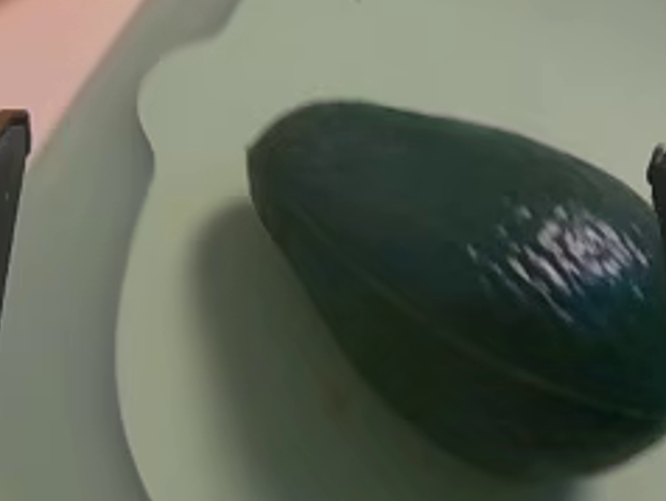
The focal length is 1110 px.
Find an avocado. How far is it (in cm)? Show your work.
Position in the image: (482, 272)
Edge pixels: (387, 107), (613, 464)
Apparent size = √((613 - 387)² + (464 - 107)²) = 423 px
Actual size ≈ 7.2 cm
Distance = focal length × actual size / apparent size = 1110 × 7.2 / 423 = 18.9 cm
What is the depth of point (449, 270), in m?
0.175
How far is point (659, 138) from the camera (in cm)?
25.9
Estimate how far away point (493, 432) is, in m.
0.176
